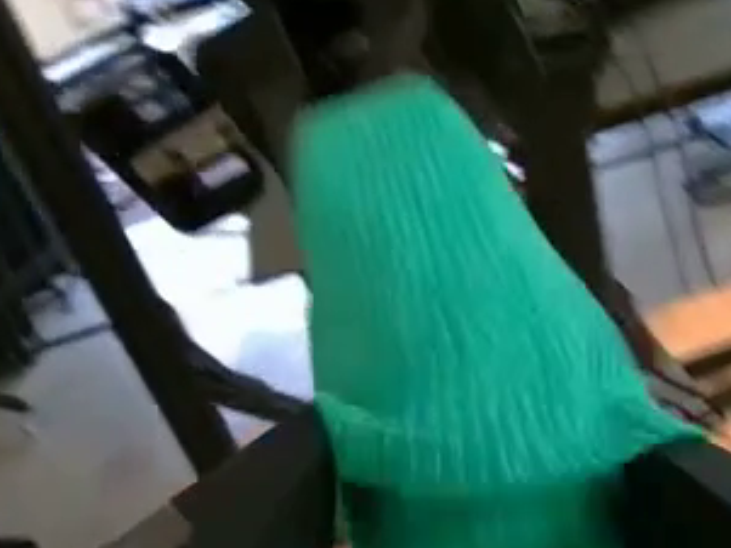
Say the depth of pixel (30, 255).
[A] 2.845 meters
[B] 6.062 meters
A

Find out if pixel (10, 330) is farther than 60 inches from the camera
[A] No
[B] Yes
B

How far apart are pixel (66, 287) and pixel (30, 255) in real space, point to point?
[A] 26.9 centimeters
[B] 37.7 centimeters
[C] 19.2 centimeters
B

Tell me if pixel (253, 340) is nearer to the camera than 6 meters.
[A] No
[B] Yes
B

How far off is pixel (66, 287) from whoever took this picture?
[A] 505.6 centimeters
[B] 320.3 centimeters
B

